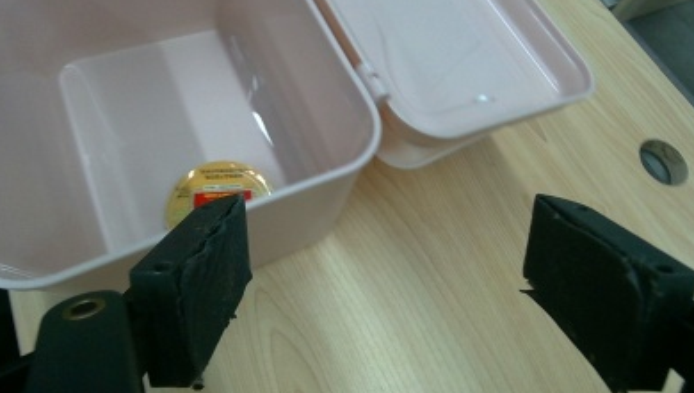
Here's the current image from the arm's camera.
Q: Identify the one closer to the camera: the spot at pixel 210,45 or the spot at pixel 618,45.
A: the spot at pixel 210,45
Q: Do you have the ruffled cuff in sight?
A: no
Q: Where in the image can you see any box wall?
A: 315,207
